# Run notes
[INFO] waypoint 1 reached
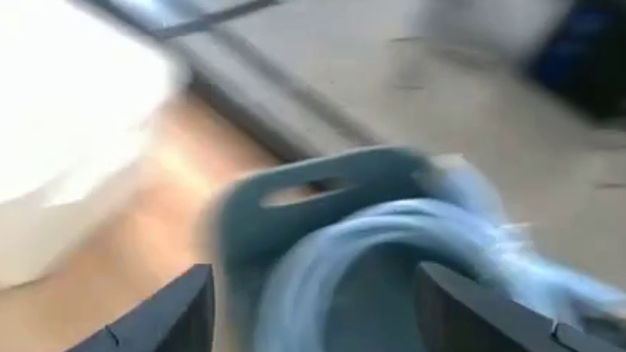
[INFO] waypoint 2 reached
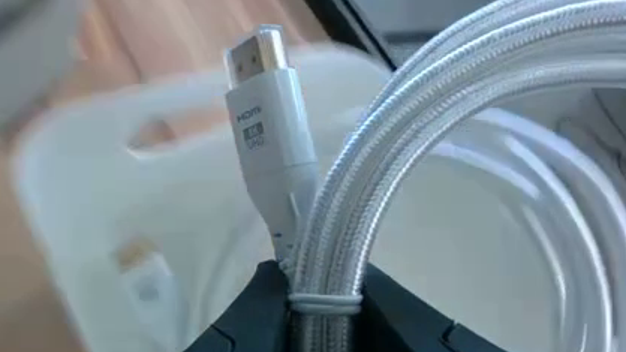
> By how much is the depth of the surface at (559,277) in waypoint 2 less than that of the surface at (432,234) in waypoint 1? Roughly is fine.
11 centimetres
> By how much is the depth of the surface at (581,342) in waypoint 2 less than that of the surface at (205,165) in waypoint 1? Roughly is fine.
20 centimetres
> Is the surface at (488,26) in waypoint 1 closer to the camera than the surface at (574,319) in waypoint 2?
no
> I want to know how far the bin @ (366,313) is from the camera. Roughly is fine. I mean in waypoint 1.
about 28 centimetres
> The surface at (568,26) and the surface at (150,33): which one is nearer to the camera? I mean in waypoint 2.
the surface at (568,26)
